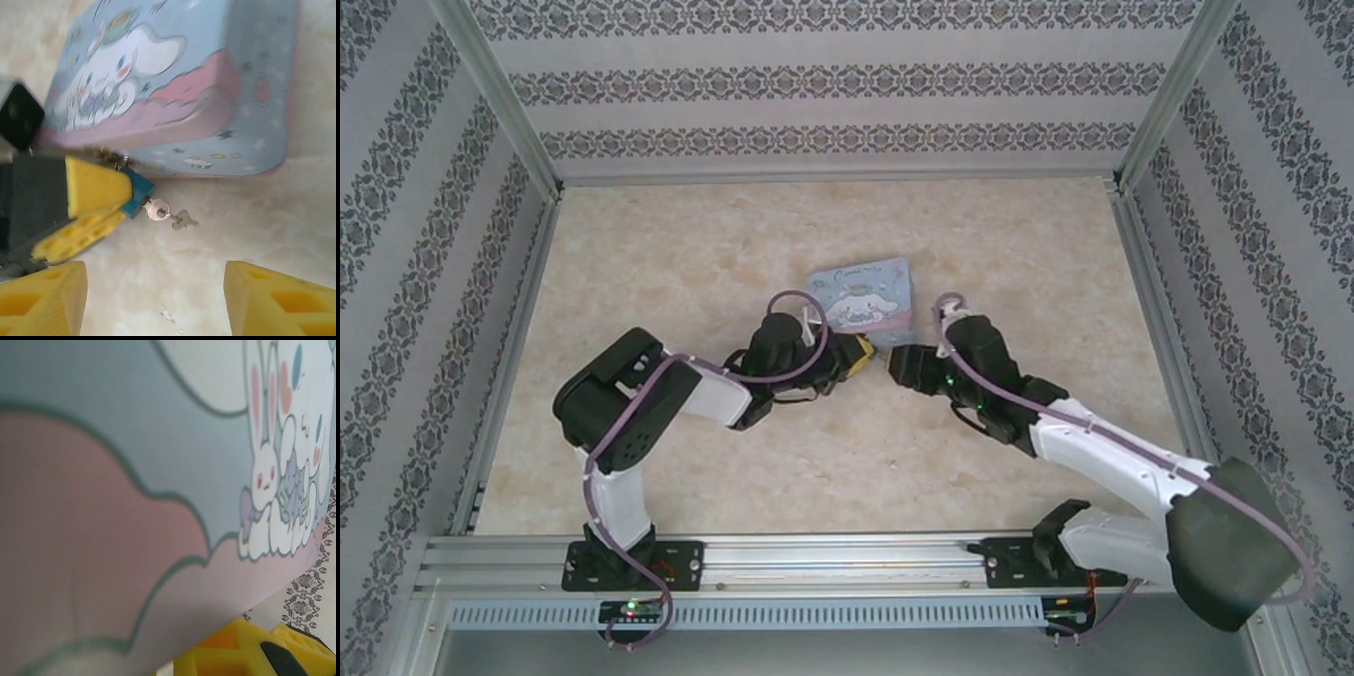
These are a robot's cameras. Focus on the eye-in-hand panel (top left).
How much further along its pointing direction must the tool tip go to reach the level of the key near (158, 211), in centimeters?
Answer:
6.4 centimeters
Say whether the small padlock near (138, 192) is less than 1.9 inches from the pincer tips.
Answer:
Nope
